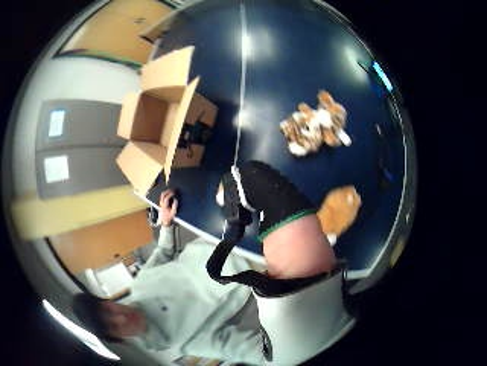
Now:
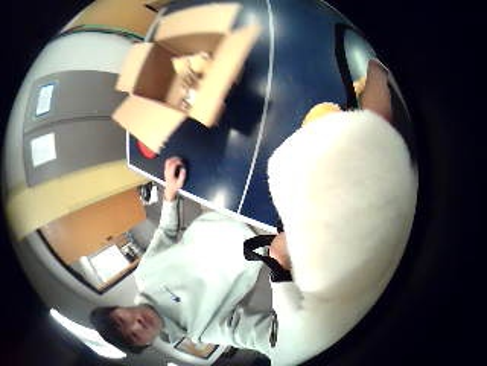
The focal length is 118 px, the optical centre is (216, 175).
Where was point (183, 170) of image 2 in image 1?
[175, 201]
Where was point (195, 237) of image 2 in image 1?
[187, 256]
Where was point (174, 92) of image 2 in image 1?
[165, 134]
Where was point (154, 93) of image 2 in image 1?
[149, 136]
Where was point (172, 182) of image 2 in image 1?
[167, 210]
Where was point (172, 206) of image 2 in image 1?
[168, 230]
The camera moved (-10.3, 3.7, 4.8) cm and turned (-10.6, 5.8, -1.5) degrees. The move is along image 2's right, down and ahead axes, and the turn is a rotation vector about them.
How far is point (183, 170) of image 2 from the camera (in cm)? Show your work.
In image 1: (175, 201)
Lens distortion: small
Corrected for the turn = (175, 201) rotated by (10.6, -5.8, 1.5) degrees = (162, 178)
Shift in x = 162 - 183 = -21 px
Pixels from centre = 162 - 216 = -54 px
Depth = (focal length * move right - pixels from centre * move ahead) / shift = (118 * (-10.3) - (-54) * 4.8) / (-21) = (-1215.4 - (-259.2)) / (-21) = -956.2 / (-21) = 45.5 cm
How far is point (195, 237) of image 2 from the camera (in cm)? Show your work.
In image 1: (187, 256)
Lens distortion: too large to triangulate
Depth by eye ~ 44.3 cm
